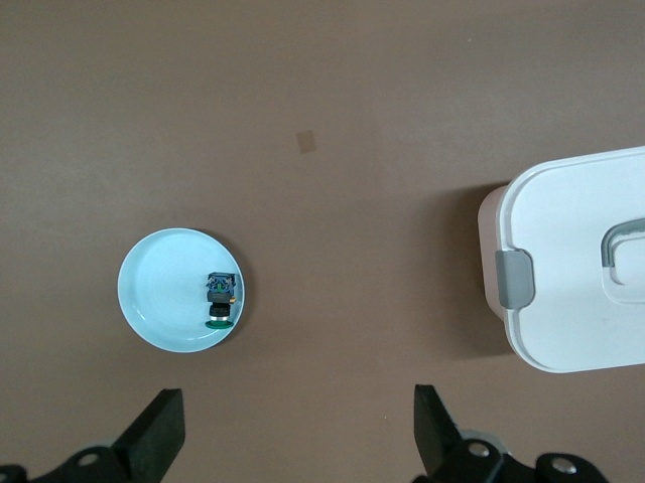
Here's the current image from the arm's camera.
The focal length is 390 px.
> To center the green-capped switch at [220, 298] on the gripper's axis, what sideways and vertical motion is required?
Left 13.9 cm, down 4.6 cm.
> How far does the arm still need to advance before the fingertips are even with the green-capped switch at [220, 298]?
38.5 cm.
